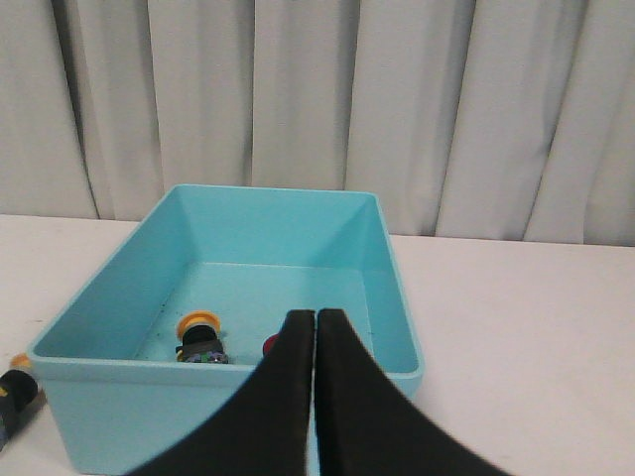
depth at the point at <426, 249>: 0.661 meters
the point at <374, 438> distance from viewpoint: 0.064 meters
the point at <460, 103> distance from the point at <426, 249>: 0.193 meters
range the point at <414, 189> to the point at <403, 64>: 0.169 meters
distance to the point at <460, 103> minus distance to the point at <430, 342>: 0.119 meters
